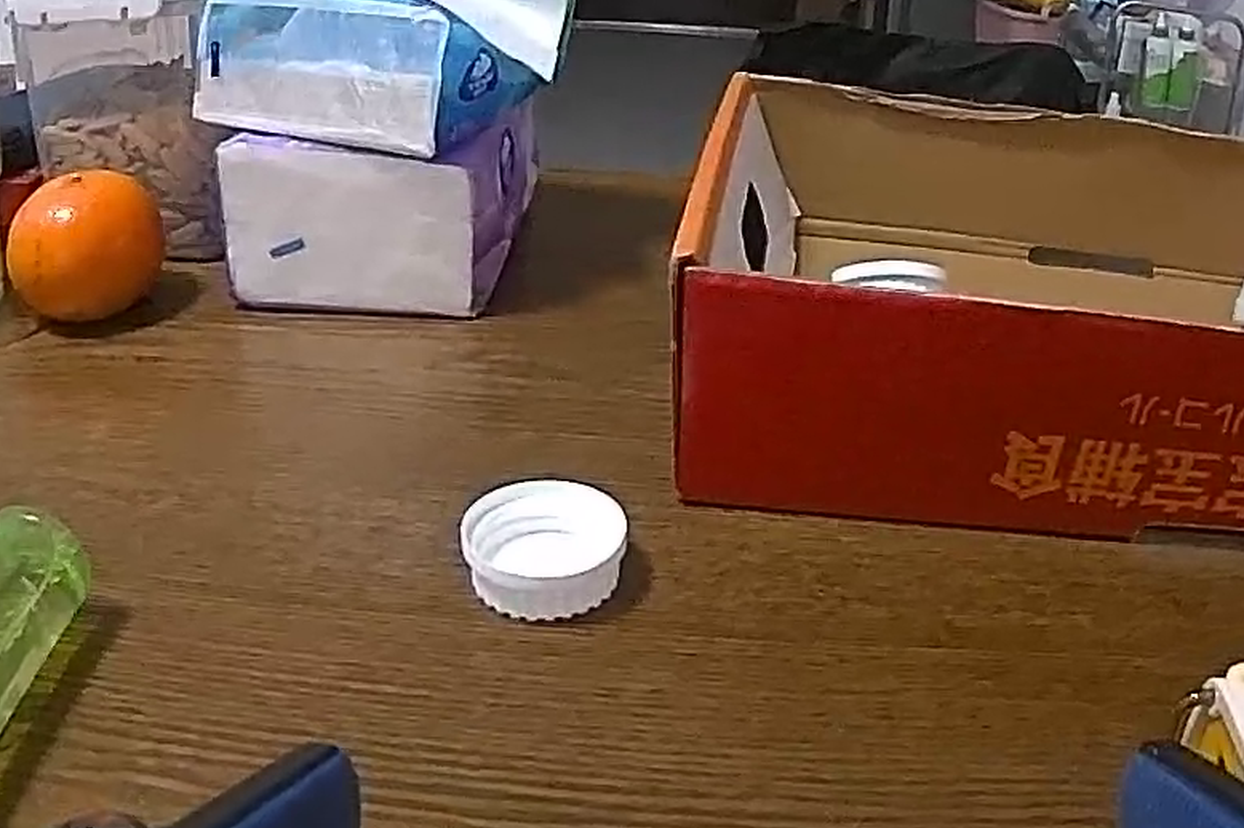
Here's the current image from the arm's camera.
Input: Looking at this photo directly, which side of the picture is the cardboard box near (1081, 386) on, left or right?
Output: Right.
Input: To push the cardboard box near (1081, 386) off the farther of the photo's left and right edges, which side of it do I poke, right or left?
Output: Right.
